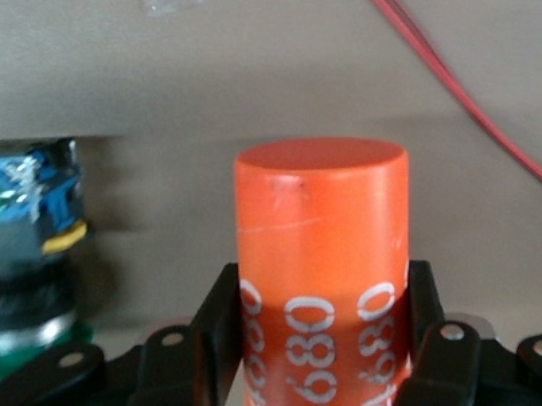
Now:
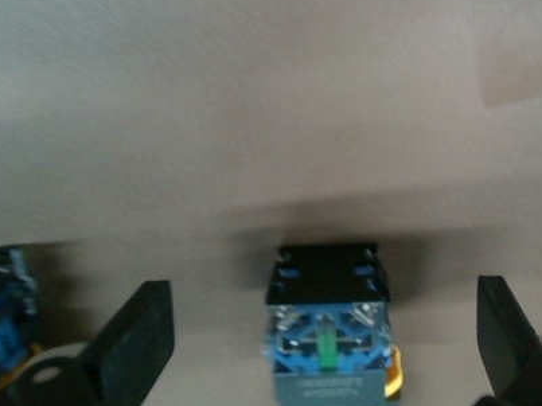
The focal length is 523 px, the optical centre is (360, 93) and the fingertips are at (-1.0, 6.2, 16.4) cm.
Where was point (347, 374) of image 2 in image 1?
[4, 225]
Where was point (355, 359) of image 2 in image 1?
[12, 212]
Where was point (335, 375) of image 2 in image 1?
out of view
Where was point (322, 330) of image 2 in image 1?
out of view
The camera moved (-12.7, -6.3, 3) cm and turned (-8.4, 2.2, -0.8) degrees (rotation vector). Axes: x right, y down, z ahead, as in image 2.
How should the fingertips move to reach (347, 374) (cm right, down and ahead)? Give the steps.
In image 1: (4, 225)
Lens distortion: small
Corrected for the turn = (4, 225) rotated by (8.4, -2.2, 0.8) degrees = (-18, 143)
Parallax in x = -18 - 347 = -365 px
Pixels from centre = -18 - 360 = -378 px
Depth = (focal length · move right - pixels from centre · move ahead) / parallax = (523 · (-12.7) - (-378) · 3) / (-365) = (-6642.1 - (-1134)) / (-365) = -5508.1 / (-365) = 15.1 cm
Right of the camera = (x - centre x) · depth / focal length = (347 - 360) · 15.1 / 523 = -0.4 cm
Down from the camera = (y - centre y) · depth / focal length = (374 - 93) · 15.1 / 523 = 8.1 cm
Offset = (right, down, depth) - fingertips = (-0.4, 8.1, 15.1) - (-1.0, 6.2, 16.4) = (0.6, 1.9, -1.3) cm
Between the fingers? no
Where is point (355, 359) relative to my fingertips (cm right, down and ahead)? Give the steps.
In image 1: (12, 212)
Lens distortion: small
Corrected for the turn = (12, 212) rotated by (8.4, -2.2, 0.8) degrees = (-11, 130)
Parallax in x = -11 - 355 = -366 px
Pixels from centre = -11 - 360 = -371 px
Depth = (focal length · move right - pixels from centre · move ahead) / parallax = (523 · (-12.7) - (-371) · 3) / (-366) = (-6642.1 - (-1113)) / (-366) = -5529.1 / (-366) = 15.1 cm
Right of the camera = (x - centre x) · depth / focal length = (355 - 360) · 15.1 / 523 = -0.1 cm
Down from the camera = (y - centre y) · depth / focal length = (359 - 93) · 15.1 / 523 = 7.7 cm
Offset = (right, down, depth) - fingertips = (-0.1, 7.7, 15.1) - (-1.0, 6.2, 16.4) = (0.9, 1.5, -1.3) cm
Between the fingers? maybe
